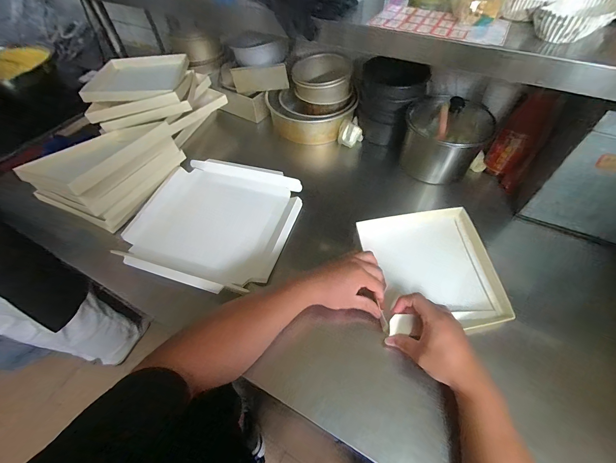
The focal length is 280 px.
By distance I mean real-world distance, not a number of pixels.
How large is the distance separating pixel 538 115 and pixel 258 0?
0.629m

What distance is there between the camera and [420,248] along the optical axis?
561mm

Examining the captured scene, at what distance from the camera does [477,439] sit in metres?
0.350

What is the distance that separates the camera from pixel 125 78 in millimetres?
788

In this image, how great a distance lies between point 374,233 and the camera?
574 millimetres

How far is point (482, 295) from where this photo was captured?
506 mm

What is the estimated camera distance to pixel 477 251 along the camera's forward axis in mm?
543

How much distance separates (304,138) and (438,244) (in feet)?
1.468

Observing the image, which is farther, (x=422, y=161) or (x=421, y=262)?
(x=422, y=161)

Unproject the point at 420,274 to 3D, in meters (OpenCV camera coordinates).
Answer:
(0.215, 0.082, 0.538)

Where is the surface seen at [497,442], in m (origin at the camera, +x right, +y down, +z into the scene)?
(0.227, 0.251, 0.337)

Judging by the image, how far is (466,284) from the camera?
518mm

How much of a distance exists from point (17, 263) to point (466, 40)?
42.16 inches

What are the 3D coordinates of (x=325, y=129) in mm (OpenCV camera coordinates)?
(48, -274, 757)

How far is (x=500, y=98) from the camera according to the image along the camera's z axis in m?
0.646

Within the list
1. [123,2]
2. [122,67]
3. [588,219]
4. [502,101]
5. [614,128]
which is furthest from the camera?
[123,2]

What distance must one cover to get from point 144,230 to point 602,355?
0.942 meters

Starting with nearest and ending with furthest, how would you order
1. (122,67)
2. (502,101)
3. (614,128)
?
(614,128) → (502,101) → (122,67)

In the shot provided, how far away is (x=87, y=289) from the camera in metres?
0.834

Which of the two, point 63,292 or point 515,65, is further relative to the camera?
point 63,292

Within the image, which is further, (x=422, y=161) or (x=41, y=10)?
(x=41, y=10)

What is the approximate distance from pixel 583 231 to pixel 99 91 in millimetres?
1153

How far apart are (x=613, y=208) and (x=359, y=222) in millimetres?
458
